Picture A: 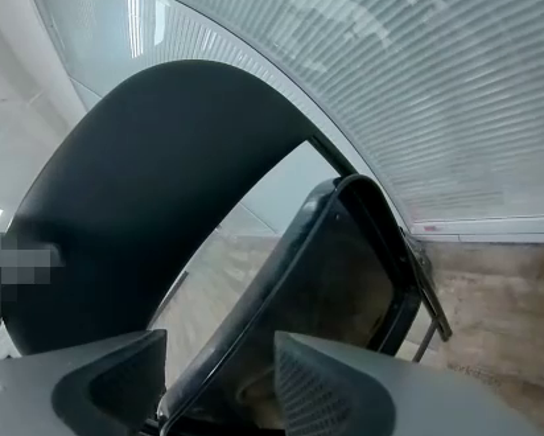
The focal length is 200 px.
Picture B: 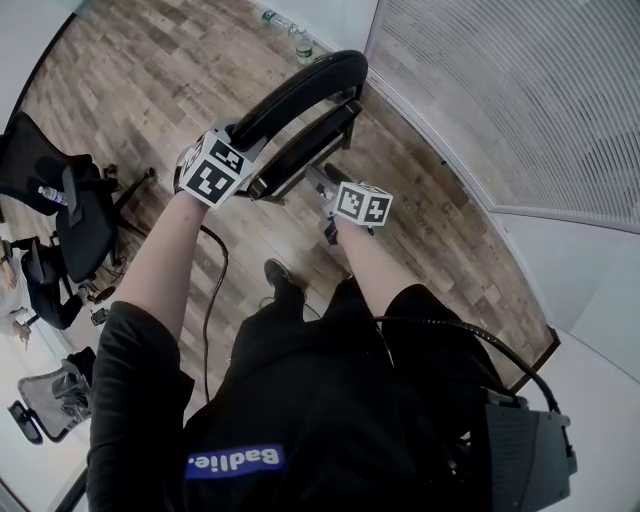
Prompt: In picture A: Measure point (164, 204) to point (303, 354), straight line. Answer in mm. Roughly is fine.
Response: 177 millimeters.

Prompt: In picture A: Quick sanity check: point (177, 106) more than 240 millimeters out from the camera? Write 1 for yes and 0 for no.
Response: 0

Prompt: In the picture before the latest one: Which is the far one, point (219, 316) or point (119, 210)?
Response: Point (219, 316).

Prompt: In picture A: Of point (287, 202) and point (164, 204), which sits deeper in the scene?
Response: Point (287, 202).

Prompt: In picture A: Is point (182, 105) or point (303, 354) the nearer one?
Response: Point (303, 354).

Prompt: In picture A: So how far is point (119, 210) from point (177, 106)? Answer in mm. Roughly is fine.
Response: 121 millimeters.

